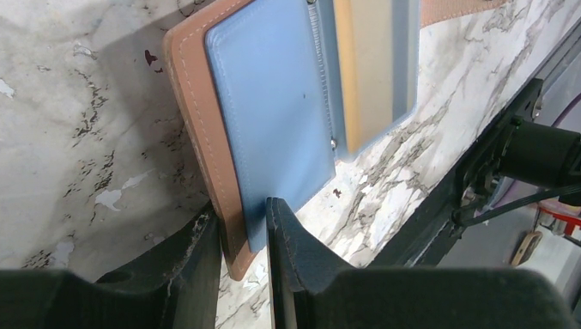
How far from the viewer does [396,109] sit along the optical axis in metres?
0.201

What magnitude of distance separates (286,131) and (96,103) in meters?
0.069

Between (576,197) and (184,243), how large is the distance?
0.395 metres

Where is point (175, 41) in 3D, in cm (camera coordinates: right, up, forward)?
(-3.2, 3.4, 9.9)

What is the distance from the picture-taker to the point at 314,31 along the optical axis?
0.145 metres

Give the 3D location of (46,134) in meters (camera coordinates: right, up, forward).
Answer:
(-0.066, 0.008, 0.096)

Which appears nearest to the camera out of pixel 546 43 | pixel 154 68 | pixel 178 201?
pixel 154 68

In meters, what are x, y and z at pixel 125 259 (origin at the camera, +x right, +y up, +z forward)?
(-0.058, -0.034, 0.128)

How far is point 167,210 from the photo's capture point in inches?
5.26

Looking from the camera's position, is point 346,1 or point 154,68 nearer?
point 154,68

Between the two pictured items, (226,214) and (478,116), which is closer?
(226,214)

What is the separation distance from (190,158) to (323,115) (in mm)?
62

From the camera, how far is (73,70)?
0.096m

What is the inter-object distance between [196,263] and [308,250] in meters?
0.027

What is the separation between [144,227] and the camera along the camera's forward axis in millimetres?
129

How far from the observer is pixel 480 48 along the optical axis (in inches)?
11.81

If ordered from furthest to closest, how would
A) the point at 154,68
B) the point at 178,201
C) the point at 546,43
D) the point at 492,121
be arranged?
the point at 546,43
the point at 492,121
the point at 178,201
the point at 154,68

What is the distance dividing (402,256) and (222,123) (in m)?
0.256

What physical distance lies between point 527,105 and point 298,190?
0.387 metres

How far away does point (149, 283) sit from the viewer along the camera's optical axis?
6.5 cm

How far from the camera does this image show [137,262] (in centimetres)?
8.2

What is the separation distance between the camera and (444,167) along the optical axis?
33.2cm

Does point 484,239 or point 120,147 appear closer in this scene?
point 120,147
